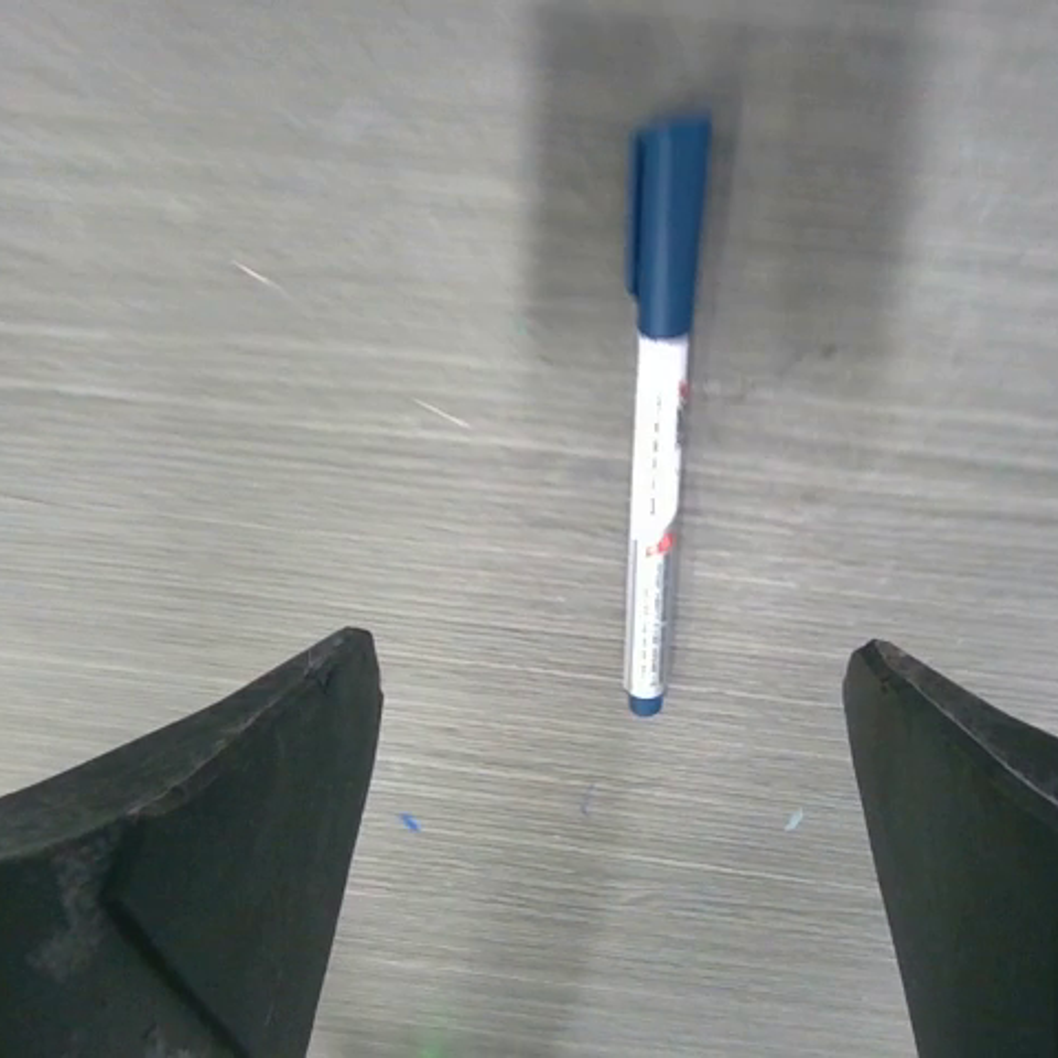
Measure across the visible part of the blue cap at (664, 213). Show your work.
Real size ~ 4.1 cm
Opposite edges: (654, 338), (673, 118)
Size in the image = sqrt((673 - 654)**2 + (338 - 118)**2) = 221 px
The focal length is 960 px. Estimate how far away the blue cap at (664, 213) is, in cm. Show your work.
Distance from the camera = focal length * real size / size in the image = 960 * 4.1 / 221 = 17.8 cm
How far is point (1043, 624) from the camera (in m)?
0.229
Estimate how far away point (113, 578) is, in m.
0.250
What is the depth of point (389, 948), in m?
0.326
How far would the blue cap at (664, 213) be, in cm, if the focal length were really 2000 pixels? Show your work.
Distance from the camera = focal length * real size / size in the image = 2000 * 4.1 / 221 = 37.1 cm
